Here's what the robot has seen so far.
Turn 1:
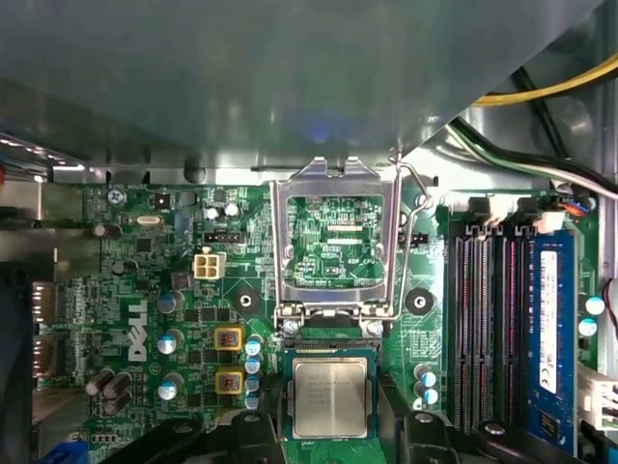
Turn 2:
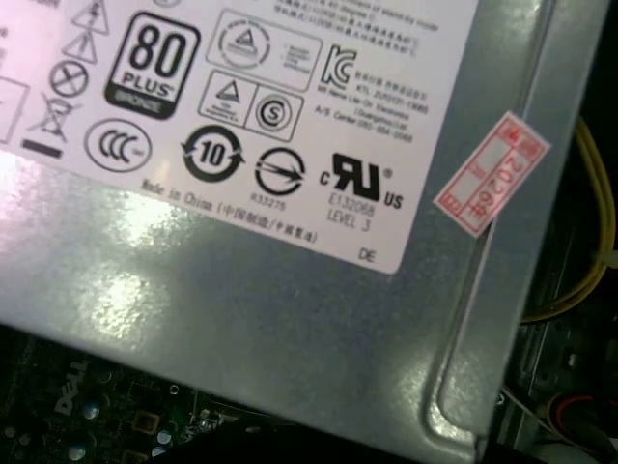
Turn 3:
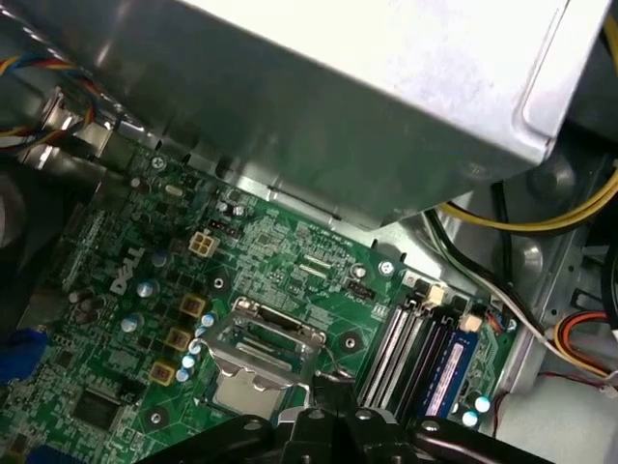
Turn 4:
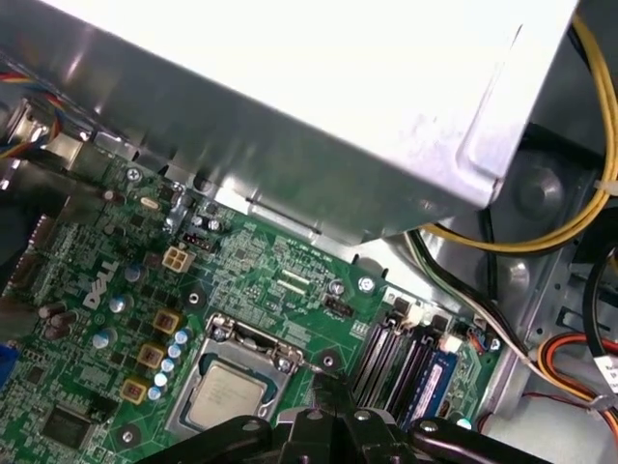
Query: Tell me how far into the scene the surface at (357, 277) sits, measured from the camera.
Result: About 20.0cm
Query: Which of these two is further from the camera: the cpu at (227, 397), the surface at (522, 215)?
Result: The surface at (522, 215)
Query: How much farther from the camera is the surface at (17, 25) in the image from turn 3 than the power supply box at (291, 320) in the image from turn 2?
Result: 7.3cm
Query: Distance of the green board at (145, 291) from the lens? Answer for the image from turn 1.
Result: About 16.4cm
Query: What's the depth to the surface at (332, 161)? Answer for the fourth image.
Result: About 7.1cm
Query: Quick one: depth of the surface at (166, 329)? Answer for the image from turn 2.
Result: About 4.4cm
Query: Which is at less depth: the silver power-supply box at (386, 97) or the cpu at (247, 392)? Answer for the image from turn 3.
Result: The silver power-supply box
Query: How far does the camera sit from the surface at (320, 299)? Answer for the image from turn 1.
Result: About 16.2cm
